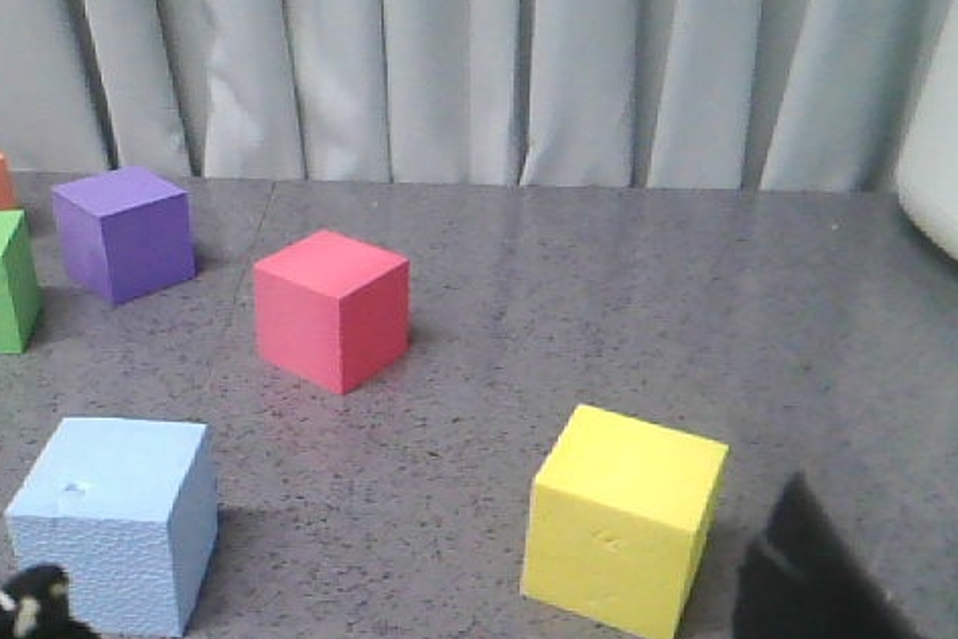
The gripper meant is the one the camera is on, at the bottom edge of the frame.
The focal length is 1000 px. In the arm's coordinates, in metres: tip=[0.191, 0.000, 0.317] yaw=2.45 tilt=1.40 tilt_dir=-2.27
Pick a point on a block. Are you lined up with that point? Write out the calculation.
Block: pixel (626, 487)
Going straight down, the gripper lands: below the image
Gap right in the image ≈ 0.082 m
Gap up in the image ≈ 0.216 m
Image right, in the arm's axes = (cos(yaw), sin(yaw)) = (cos(2.45), sin(2.45)) = (-0.770, 0.638)
Image up, in the arm's axes = (-sin(yaw), cos(yaw)) = (-0.638, -0.770)
Move = gap right · image right + gap up · image up = 0.082 · (-0.770, 0.638) + 0.216 · (-0.638, -0.770) = (-0.201, -0.114) m
New position = tip + move = (0.191, 0.000) + (-0.201, -0.114) = (-0.010, -0.114) m
Distance to move = √((-0.201)² + (-0.114)²) = 0.231 m
Lined up (within 0.02 m)? 0.231 ≥ 0.02, so no
